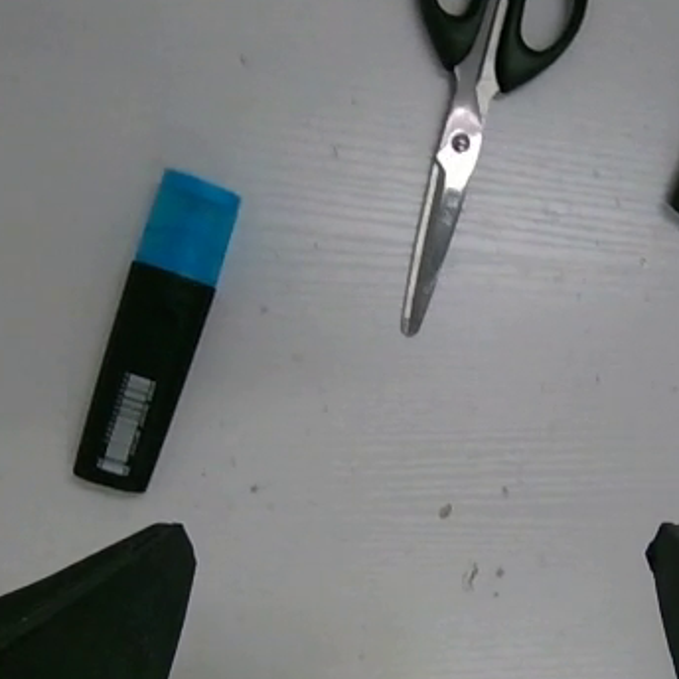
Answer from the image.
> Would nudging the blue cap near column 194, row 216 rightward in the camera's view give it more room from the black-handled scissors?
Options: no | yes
no
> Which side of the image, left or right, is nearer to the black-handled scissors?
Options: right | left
right
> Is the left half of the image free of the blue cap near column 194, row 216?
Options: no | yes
no
